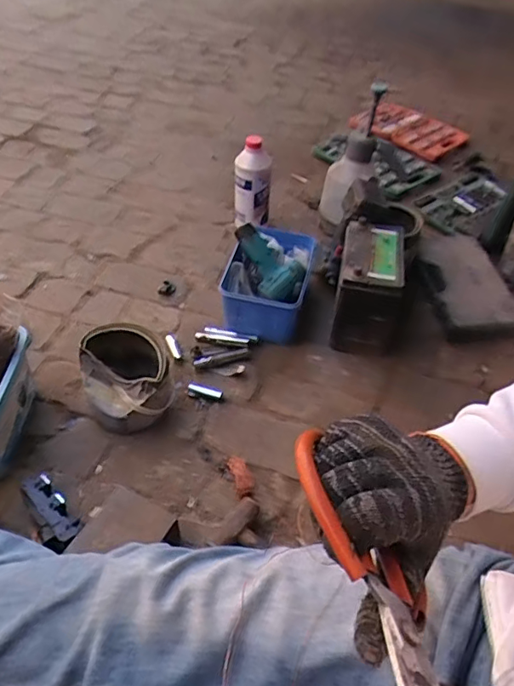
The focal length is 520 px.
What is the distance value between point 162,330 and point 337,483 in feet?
2.815

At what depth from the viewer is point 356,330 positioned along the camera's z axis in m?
1.085

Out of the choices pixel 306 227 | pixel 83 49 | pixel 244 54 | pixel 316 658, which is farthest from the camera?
pixel 83 49

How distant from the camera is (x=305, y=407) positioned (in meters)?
1.014

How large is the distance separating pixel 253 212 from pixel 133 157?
1.422 ft

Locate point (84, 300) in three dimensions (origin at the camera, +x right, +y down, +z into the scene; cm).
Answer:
(-37.9, -9.3, 113.7)

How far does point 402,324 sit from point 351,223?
0.243 metres

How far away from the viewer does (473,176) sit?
5.669ft

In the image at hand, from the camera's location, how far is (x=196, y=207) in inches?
51.79

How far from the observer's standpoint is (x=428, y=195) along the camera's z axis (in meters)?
1.687

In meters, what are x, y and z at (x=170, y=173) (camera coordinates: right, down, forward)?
(-0.240, -0.472, 1.436)

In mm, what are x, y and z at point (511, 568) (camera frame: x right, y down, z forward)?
(255, 225, 517)

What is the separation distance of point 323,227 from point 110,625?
1045 millimetres

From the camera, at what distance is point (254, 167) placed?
3.749 ft

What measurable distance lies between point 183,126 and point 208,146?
24.5 centimetres

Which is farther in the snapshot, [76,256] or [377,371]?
[76,256]

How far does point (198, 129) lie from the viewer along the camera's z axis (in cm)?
157.1

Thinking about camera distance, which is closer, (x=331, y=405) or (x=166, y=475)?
(x=166, y=475)

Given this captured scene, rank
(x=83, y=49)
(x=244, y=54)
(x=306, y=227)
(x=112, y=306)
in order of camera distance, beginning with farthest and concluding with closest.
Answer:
1. (x=83, y=49)
2. (x=244, y=54)
3. (x=306, y=227)
4. (x=112, y=306)

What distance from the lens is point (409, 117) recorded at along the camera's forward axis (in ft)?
5.295

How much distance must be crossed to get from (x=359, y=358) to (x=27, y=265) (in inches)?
31.17

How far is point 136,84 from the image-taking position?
1.564 metres

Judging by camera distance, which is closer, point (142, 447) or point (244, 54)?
point (142, 447)
